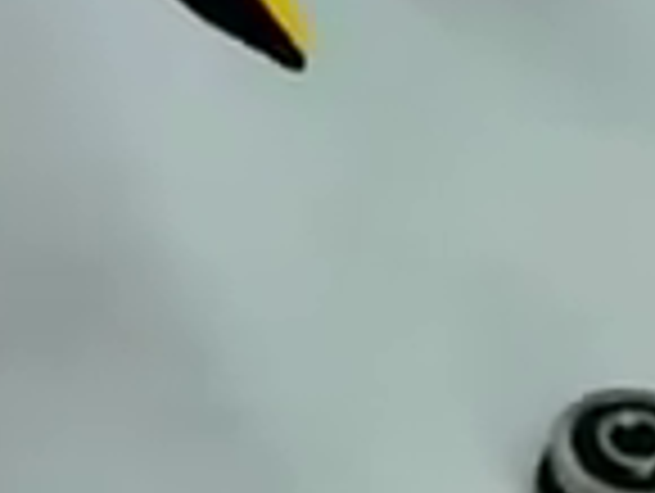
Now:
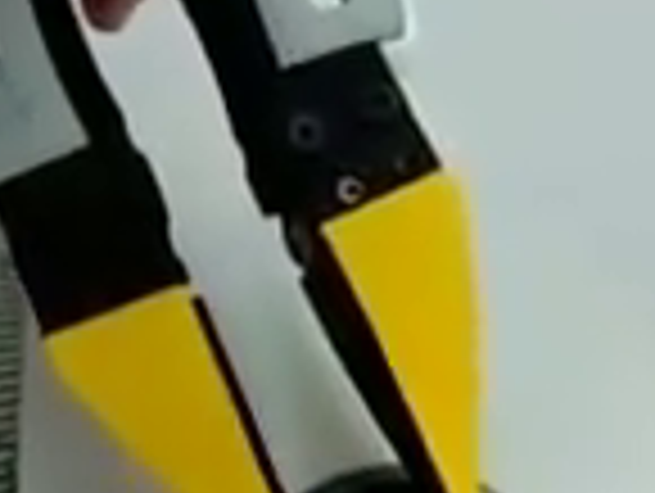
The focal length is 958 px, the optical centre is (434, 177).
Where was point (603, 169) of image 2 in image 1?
[438, 284]
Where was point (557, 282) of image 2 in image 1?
[403, 385]
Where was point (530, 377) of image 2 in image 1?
[385, 463]
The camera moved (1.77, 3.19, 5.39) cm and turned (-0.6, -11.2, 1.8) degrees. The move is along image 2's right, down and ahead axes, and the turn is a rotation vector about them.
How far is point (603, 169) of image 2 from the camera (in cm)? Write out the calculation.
Match in image 1: (438, 284)
Lens distortion: small
Without the rotation = (438, 284) rotated by (0.6, 11.2, -1.8) degrees = (631, 273)
Disparity in y = 273 - 169 = 104 px
Pixels from centre = 273 - 177 = 96 px
Depth = (focal length × move down - pixels from centre × move ahead) / disparity = (958 × 3.19 - 96 × 5.39) / 104 = (3056.02 - 517.44) / 104 = 2538.58 / 104 = 24.4 cm
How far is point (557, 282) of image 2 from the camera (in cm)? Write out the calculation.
Match in image 1: (403, 385)
Lens distortion: small
Without the rotation = (403, 385) rotated by (0.6, 11.2, -1.8) degrees = (598, 375)
Disparity in y = 375 - 282 = 93 px
Pixels from centre = 375 - 177 = 198 px
Depth = (focal length × move down - pixels from centre × move ahead) / disparity = (958 × 3.19 - 198 × 5.39) / 93 = (3056.02 - 1067.22) / 93 = 1988.8 / 93 = 21.4 cm
